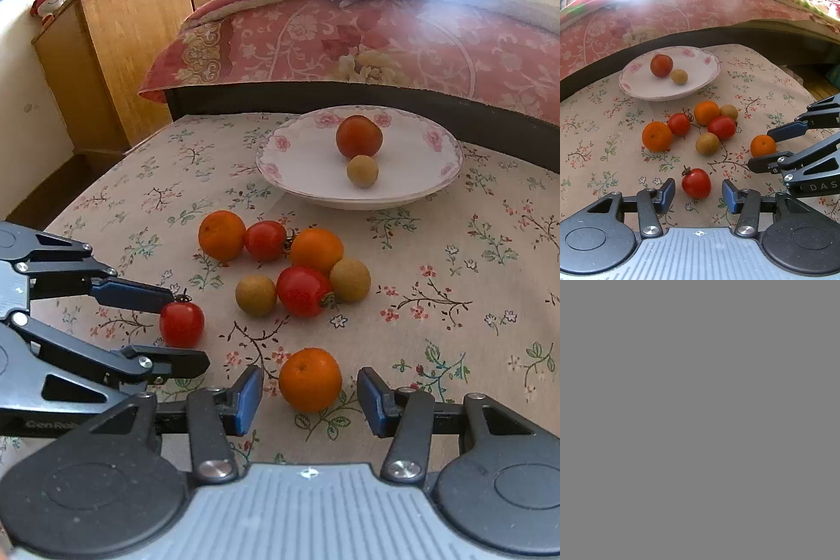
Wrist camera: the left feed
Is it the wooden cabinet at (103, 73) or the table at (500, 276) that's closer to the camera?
The table

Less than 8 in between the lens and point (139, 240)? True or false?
False

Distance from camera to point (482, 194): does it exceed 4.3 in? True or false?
True

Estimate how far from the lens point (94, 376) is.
5 in

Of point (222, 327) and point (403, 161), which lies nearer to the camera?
Point (222, 327)

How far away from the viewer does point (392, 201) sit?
8 in

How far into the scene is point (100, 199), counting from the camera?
14 in

